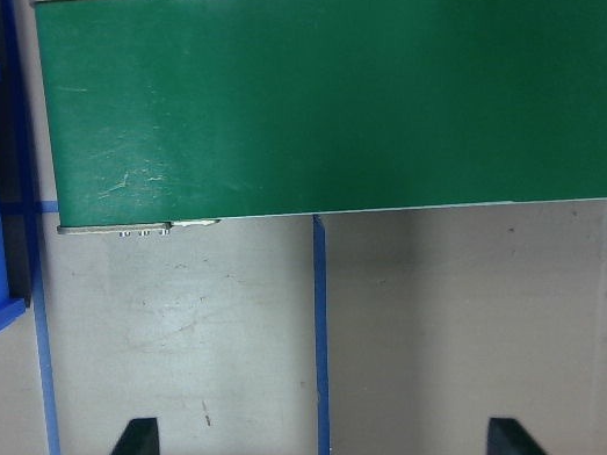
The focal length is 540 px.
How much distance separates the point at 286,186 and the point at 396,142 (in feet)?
0.266

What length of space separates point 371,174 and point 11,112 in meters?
0.292

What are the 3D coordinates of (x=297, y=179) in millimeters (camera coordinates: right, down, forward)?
(-4, -33, 372)

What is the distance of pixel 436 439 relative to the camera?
47.8 cm

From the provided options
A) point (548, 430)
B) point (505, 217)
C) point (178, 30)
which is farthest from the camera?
point (548, 430)

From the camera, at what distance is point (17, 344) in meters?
0.453

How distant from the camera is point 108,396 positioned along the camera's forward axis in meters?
0.463

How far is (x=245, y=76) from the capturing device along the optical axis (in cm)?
36.2

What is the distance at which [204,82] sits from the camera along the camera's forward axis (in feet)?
1.188

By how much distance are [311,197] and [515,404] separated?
0.272 m

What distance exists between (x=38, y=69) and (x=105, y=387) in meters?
0.270

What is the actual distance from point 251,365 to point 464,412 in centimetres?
19.2

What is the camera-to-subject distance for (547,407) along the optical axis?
47.7 centimetres

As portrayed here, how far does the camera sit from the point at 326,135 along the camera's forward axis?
0.369 meters

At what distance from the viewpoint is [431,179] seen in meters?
0.375

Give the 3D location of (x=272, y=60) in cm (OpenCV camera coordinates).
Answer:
(-2.1, -11.2, 36.2)

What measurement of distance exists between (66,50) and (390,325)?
12.81 inches

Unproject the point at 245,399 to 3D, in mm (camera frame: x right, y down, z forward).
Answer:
(-51, 151, 467)

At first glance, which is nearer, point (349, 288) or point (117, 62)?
point (117, 62)

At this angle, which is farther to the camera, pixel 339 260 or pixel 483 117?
pixel 339 260

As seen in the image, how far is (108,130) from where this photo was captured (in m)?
0.364

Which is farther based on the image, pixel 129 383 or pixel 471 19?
pixel 129 383

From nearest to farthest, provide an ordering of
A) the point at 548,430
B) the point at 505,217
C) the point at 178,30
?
1. the point at 178,30
2. the point at 505,217
3. the point at 548,430
